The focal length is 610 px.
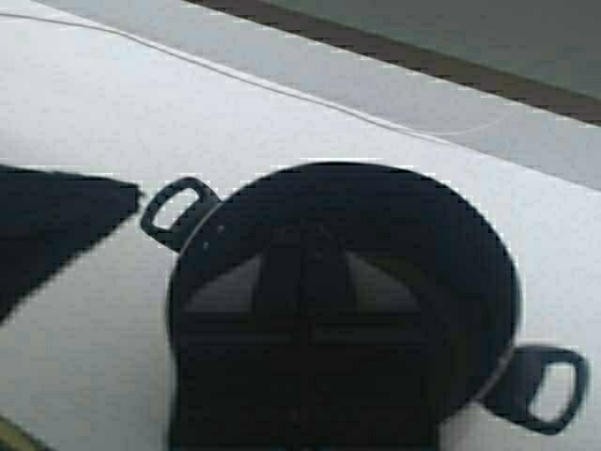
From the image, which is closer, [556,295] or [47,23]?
[556,295]

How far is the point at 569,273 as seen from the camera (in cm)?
62.4

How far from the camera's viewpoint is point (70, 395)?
0.514 m

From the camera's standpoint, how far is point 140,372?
20.84 inches

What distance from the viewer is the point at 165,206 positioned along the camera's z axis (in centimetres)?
65.3

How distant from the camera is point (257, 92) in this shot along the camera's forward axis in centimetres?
78.2

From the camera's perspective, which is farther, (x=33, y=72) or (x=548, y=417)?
(x=33, y=72)

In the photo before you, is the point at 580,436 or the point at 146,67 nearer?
the point at 580,436

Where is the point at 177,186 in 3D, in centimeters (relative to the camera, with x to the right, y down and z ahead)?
(-16.5, -2.8, 66.6)

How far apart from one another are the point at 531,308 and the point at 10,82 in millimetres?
691

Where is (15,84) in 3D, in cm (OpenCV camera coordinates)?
(-40.3, -16.6, 77.4)

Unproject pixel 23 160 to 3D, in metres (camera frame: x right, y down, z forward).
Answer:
(-0.350, -0.060, 0.689)

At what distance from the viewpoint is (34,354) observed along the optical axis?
53.5 centimetres

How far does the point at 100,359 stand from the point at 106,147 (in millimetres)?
275

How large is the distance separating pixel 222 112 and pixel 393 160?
22.4cm

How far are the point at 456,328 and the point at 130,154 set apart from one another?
1.407ft

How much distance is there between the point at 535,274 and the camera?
621 millimetres

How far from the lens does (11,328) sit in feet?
1.815

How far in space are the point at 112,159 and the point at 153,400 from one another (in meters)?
0.304

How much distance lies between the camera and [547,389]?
21.28 inches

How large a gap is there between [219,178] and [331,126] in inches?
6.28
